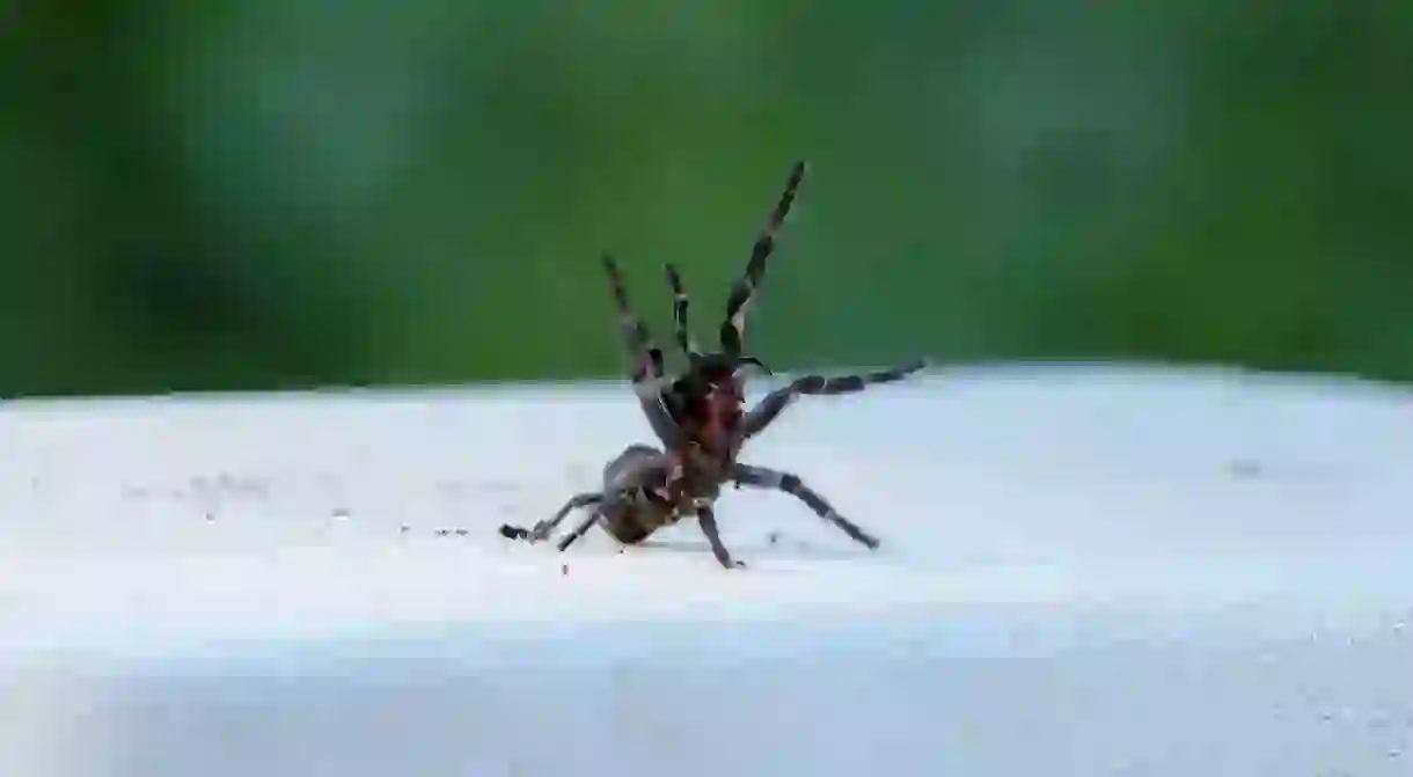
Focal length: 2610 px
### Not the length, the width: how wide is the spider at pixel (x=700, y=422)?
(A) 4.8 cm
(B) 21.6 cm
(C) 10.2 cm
(A)

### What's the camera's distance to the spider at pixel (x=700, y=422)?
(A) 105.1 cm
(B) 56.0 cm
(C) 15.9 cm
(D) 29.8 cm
(D)

